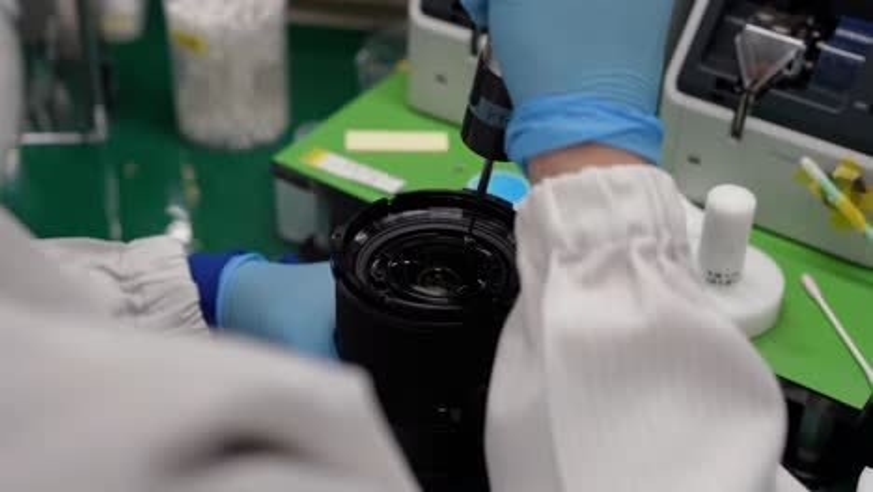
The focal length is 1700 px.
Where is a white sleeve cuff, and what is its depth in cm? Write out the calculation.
Pixel: (603, 213)
Endpoints: (519, 220), (681, 205)
Span in pixels = sqrt((681 - 519)**2 + (220 - 205)**2) = 163 px
Actual span ~ 7.8 cm
Distance = focal length * actual span / span in pixels = 1700 * 7.8 / 163 = 81.3 cm
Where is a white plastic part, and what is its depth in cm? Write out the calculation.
Pixel: (735, 261)
Endpoints: (711, 192), (763, 332)
Span in pixels = sqrt((763 - 711)**2 + (332 - 192)**2) = 149 px
Actual span ~ 9.6 cm
Distance = focal length * actual span / span in pixels = 1700 * 9.6 / 149 = 109.5 cm
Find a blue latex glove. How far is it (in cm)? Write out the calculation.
Pixel: (271, 300)
Endpoints: (193, 273), (334, 323)
Span in pixels = sqrt((334 - 193)**2 + (323 - 273)**2) = 150 px
Actual span ~ 9.2 cm
Distance = focal length * actual span / span in pixels = 1700 * 9.2 / 150 = 104.3 cm
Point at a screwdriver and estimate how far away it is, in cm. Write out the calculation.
Pixel: (487, 122)
Endpoints: (471, 237), (489, 43)
Span in pixels = sqrt((489 - 471)**2 + (237 - 43)**2) = 195 px
Actual span ~ 10.5 cm
Distance = focal length * actual span / span in pixels = 1700 * 10.5 / 195 = 91.5 cm
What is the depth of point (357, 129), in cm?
132.2
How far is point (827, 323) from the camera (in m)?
1.11
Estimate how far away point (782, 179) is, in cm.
116.5
